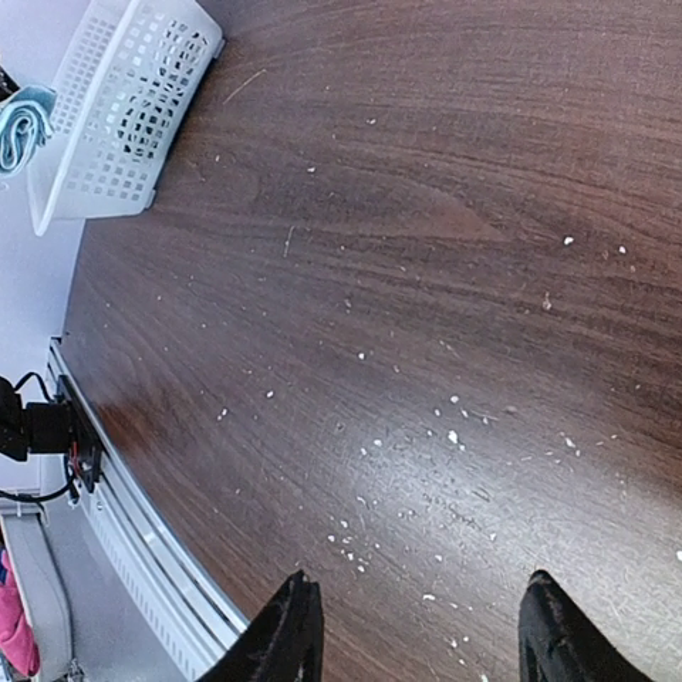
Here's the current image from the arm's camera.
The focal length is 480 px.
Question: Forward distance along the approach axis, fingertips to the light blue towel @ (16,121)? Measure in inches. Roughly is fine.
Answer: about 10 in

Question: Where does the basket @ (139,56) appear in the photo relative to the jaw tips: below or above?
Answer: above

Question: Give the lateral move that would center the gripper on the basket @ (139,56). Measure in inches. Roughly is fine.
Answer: left 9 in

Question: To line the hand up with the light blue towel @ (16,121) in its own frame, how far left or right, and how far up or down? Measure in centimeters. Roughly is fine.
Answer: left 33 cm, up 14 cm

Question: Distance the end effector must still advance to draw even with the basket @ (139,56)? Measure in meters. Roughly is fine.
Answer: about 0.30 m

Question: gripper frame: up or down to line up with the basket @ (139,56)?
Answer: up

